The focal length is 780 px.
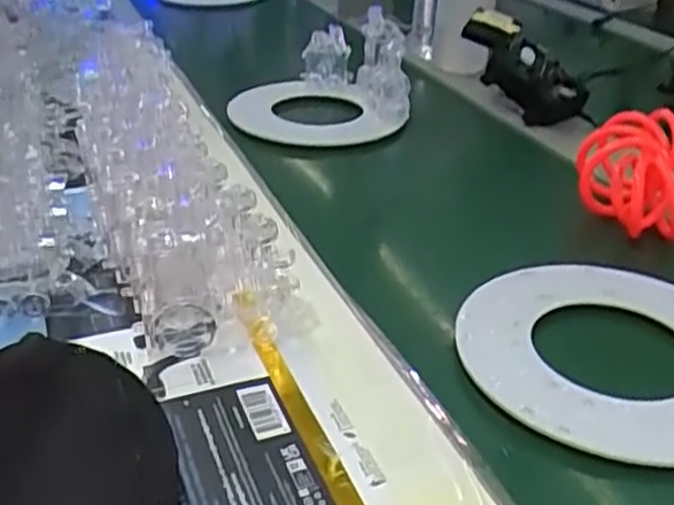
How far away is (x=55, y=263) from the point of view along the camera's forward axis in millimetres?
510

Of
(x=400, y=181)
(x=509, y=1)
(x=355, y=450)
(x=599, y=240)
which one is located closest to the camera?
(x=355, y=450)

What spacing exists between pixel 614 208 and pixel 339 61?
1.282 ft

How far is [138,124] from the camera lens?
586 millimetres

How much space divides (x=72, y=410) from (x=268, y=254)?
0.467 feet

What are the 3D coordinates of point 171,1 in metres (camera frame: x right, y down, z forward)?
(-0.317, -0.481, 1.484)

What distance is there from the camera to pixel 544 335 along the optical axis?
1.714 ft

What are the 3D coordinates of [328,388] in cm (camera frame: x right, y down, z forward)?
(-0.5, 7.9, 45.0)

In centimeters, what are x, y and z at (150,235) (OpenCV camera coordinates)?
(-10.6, -0.9, 44.0)

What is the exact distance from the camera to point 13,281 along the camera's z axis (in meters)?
0.50

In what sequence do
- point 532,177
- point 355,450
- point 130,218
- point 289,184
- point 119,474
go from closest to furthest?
point 119,474 < point 355,450 < point 130,218 < point 289,184 < point 532,177

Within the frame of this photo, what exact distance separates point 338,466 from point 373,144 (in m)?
0.48

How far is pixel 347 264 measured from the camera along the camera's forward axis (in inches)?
41.46

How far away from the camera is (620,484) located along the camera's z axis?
0.44m

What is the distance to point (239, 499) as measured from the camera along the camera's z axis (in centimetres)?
38.4

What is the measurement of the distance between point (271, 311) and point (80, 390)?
124 millimetres

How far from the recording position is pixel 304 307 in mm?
496

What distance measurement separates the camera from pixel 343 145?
803 millimetres

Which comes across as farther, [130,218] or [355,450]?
[130,218]

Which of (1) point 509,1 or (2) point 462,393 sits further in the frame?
(1) point 509,1

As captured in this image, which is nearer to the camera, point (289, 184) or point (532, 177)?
point (289, 184)

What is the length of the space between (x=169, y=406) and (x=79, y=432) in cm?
6.6

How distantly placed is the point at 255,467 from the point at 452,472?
0.331 feet
